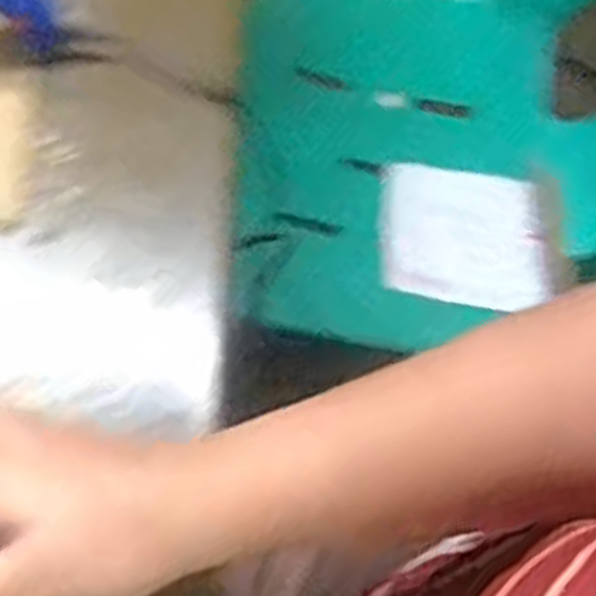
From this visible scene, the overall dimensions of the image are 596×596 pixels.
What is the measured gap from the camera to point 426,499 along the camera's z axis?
0.35 m

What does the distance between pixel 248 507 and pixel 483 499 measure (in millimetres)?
90

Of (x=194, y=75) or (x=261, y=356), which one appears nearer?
(x=194, y=75)

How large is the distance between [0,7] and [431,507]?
0.30 metres

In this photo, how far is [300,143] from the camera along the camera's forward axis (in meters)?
0.82

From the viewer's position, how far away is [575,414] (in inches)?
14.11

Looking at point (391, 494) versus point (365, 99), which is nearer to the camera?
point (391, 494)

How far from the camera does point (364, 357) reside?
2.468ft

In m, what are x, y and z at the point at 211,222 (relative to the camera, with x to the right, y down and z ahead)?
(-0.041, -0.036, 0.468)

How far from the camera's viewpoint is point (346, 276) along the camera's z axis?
2.578 feet

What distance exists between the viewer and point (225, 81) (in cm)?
48.4

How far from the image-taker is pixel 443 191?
84.8 cm

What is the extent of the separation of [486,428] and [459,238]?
484 millimetres

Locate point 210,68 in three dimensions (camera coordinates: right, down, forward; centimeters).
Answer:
(-4.4, -11.4, 48.2)

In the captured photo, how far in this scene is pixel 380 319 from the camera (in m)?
0.77

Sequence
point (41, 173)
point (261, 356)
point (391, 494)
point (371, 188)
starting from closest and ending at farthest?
point (391, 494) → point (41, 173) → point (261, 356) → point (371, 188)

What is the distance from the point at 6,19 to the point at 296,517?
281 mm

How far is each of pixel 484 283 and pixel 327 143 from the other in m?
0.18

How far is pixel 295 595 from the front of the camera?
460 millimetres

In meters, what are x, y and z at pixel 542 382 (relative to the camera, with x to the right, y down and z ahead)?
(0.085, 0.030, 0.361)

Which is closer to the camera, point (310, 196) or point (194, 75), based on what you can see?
point (194, 75)

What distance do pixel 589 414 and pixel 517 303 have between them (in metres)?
0.45

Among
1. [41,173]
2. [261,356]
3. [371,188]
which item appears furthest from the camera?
[371,188]
